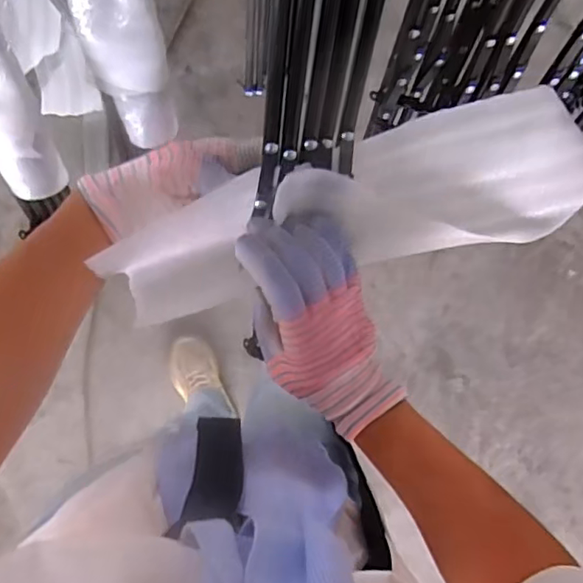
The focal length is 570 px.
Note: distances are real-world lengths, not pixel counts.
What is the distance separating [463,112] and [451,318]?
0.942 m

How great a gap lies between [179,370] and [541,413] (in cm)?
79.7

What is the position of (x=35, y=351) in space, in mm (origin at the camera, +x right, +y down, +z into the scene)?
(-139, 33, 310)

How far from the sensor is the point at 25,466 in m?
1.184

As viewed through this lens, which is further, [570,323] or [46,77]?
[570,323]

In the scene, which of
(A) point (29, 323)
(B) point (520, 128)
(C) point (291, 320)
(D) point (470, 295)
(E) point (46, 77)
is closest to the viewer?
(A) point (29, 323)

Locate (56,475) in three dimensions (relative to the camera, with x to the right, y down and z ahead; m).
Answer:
(-0.510, 0.398, 1.235)

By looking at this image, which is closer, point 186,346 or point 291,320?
point 291,320

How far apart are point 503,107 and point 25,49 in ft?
3.464

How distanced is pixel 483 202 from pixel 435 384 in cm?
87.7

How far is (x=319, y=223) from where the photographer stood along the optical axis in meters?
0.391

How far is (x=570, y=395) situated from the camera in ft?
4.206

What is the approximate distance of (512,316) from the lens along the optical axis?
4.210 ft

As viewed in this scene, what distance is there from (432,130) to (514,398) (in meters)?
1.032

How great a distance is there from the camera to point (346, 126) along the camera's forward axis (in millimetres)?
357

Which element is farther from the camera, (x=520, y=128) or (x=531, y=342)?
(x=531, y=342)

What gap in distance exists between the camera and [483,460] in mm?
1243

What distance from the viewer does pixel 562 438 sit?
4.188 ft

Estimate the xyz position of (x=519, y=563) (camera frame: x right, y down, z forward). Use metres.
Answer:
(0.126, 0.150, 0.311)

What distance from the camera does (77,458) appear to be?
4.127 feet

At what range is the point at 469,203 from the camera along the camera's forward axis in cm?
42.2

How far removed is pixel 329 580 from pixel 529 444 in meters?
1.173

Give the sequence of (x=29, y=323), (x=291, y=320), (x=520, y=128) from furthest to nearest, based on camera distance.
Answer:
(x=520, y=128), (x=291, y=320), (x=29, y=323)
